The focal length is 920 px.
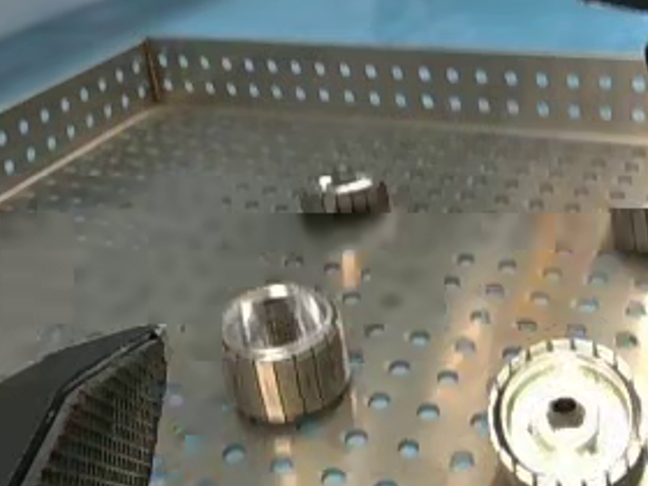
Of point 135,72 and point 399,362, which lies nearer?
point 399,362

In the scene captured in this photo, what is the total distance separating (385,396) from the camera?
0.276 m

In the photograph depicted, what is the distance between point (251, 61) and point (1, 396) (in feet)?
1.367

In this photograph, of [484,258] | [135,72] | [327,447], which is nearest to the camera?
[327,447]

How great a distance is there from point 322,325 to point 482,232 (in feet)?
0.347

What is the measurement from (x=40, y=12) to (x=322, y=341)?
20.72 inches

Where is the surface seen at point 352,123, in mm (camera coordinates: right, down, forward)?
(15, -61, 465)

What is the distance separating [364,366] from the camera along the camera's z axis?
11.41 inches

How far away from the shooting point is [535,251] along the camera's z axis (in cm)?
33.4

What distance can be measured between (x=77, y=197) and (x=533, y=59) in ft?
0.725

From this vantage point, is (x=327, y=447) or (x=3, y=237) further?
(x=3, y=237)

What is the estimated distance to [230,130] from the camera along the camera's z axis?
1.576ft

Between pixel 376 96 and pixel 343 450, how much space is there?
0.800 ft

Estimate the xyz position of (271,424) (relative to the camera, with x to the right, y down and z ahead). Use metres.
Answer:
(-0.015, 0.053, 0.270)

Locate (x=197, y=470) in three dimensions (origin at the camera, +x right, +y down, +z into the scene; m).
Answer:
(-0.035, 0.064, 0.257)

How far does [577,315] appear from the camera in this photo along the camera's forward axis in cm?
29.3

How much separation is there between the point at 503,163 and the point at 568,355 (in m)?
0.187

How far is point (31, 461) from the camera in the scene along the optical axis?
75 mm

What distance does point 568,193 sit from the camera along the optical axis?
37.2 cm

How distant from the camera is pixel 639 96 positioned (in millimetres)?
398

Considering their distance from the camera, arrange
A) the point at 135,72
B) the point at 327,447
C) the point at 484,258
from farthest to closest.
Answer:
the point at 135,72, the point at 484,258, the point at 327,447

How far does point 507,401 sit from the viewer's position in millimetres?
228
